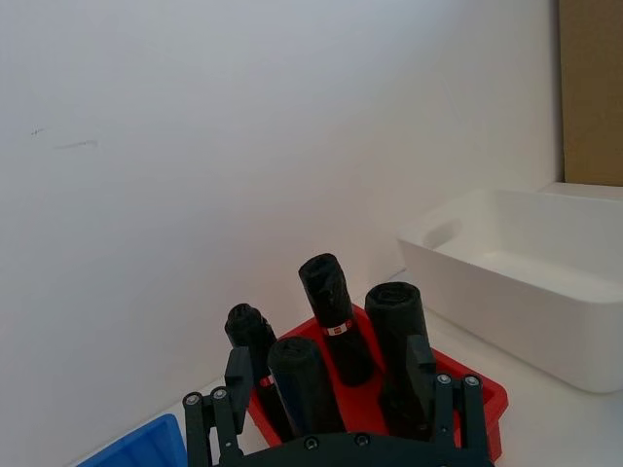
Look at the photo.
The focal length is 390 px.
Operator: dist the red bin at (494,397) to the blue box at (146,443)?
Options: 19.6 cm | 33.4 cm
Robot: 33.4 cm
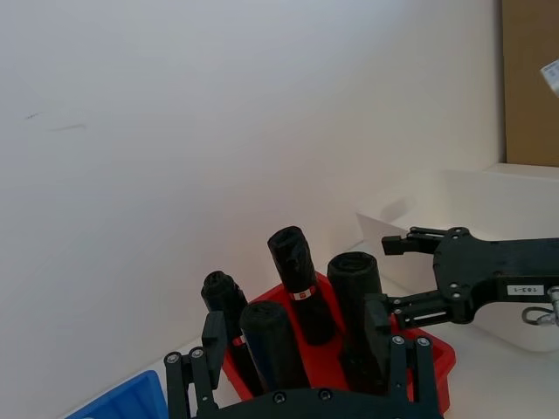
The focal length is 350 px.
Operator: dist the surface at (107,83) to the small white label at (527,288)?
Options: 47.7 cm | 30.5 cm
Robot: 47.7 cm
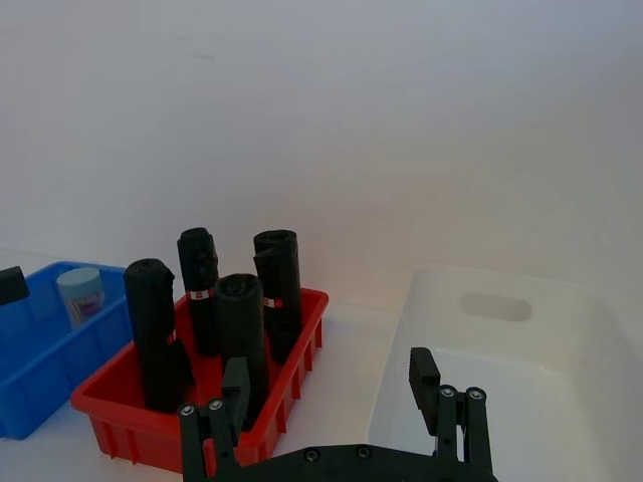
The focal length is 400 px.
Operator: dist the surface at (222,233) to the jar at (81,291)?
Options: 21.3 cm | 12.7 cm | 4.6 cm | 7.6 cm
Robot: 21.3 cm
